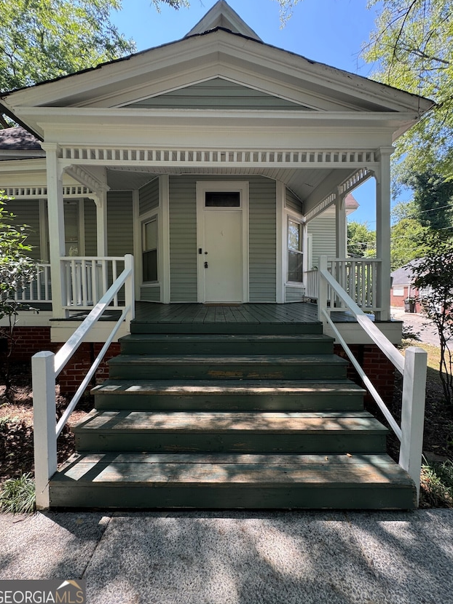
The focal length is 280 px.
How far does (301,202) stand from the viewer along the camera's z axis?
711cm

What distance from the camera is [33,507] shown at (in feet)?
6.72

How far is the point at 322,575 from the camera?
5.14ft

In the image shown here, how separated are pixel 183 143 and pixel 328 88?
208 centimetres

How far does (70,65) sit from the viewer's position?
11117mm

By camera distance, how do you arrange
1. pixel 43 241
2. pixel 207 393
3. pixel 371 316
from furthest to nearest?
pixel 43 241 → pixel 371 316 → pixel 207 393

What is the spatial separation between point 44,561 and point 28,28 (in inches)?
627

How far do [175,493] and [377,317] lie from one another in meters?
3.49

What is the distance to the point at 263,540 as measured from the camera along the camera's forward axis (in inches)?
69.9

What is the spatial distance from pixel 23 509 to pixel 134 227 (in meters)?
5.75

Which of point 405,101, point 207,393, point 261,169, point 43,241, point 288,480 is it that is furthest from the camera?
point 43,241

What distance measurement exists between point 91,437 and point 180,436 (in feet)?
2.45

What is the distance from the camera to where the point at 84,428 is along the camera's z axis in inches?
92.2

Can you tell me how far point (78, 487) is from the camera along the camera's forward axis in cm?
201

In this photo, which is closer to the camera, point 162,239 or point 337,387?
point 337,387

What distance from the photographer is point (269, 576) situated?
5.10 ft

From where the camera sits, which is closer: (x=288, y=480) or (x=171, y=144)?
(x=288, y=480)

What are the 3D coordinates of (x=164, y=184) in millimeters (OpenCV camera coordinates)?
(-1333, -2517, 6001)

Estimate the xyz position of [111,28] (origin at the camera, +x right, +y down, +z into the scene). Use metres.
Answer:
(-4.66, -11.05, 11.27)

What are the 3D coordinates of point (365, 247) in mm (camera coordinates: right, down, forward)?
(19386, -7721, 39442)

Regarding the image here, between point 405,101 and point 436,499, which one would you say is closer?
point 436,499

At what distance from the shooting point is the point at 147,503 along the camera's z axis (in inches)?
79.2

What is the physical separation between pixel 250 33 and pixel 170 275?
17.7 ft
